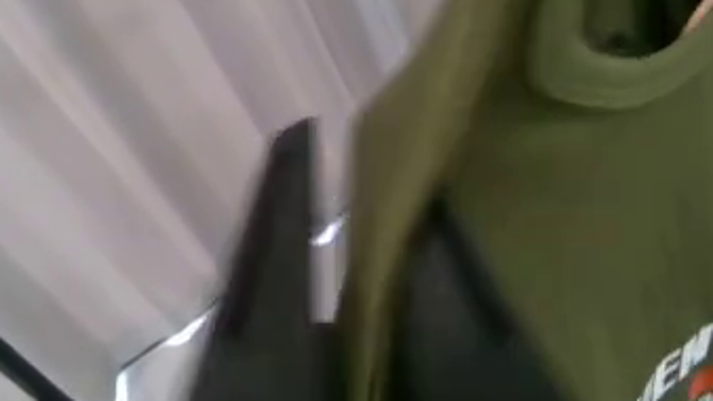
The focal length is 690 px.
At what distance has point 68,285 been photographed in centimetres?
140.9

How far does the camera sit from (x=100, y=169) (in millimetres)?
1312

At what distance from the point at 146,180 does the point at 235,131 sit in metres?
0.209

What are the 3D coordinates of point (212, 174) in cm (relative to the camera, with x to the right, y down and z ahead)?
(-31.3, -5.8, 145.2)

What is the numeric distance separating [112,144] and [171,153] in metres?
0.125

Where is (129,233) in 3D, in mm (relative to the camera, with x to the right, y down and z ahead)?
(-481, 68, 1419)

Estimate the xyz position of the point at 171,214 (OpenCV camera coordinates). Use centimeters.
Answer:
(-39.5, 2.8, 143.5)

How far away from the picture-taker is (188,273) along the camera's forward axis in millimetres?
1550

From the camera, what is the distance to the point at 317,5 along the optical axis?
4.416 feet

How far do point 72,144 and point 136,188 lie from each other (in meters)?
0.163

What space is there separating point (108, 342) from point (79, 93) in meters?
0.617

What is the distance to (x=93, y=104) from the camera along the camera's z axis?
1233 millimetres

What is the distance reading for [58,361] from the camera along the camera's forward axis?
1434 millimetres

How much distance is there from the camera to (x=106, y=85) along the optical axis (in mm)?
1229

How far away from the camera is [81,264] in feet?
4.583

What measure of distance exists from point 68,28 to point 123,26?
0.318 ft

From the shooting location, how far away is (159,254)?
4.869 ft
